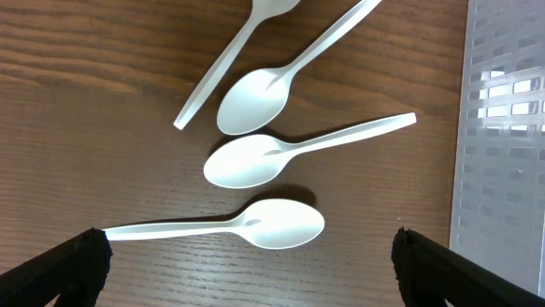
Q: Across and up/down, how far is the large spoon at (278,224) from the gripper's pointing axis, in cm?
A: right by 2.2cm; down by 8.2cm
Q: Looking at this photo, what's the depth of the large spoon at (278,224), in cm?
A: roughly 22.3cm
